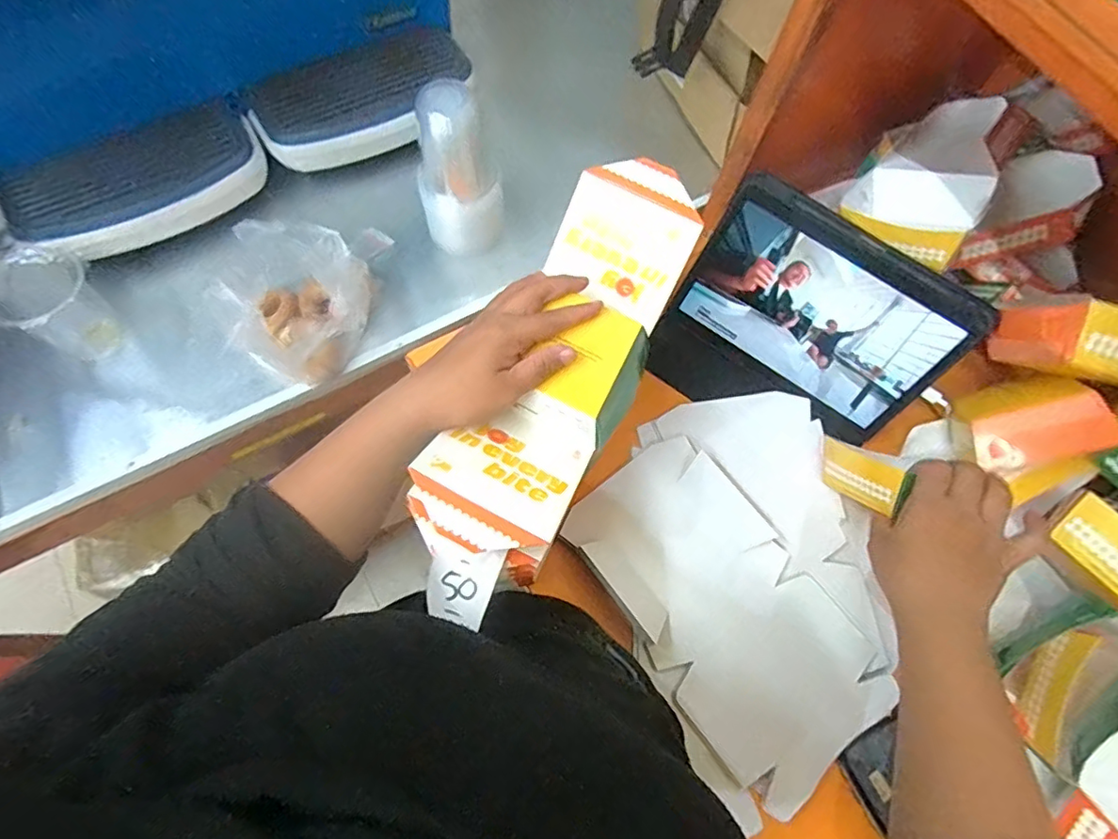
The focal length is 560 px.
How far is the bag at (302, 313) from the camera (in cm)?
59.6
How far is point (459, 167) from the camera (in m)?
0.576
